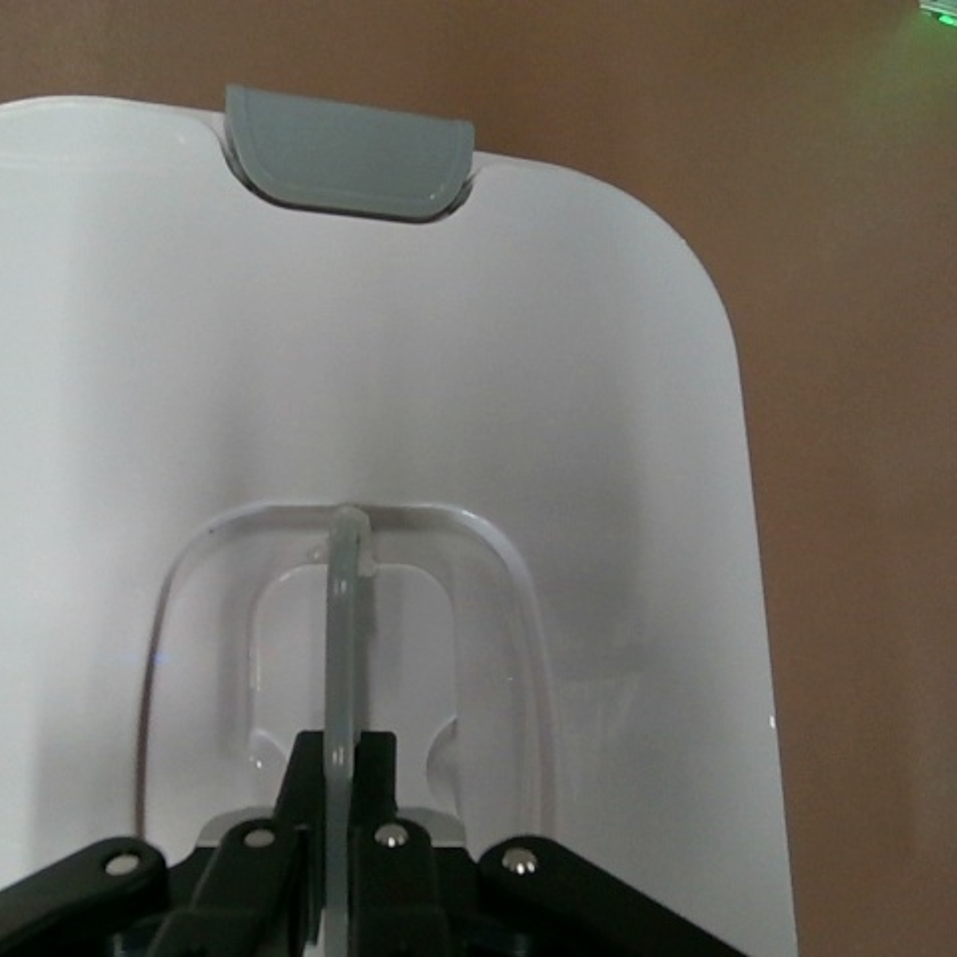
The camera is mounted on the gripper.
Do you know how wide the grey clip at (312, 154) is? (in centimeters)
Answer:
Approx. 3.0 centimeters
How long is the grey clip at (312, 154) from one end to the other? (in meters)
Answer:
Approx. 0.066 meters
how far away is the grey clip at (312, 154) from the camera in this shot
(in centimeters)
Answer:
Approx. 21.3 centimeters
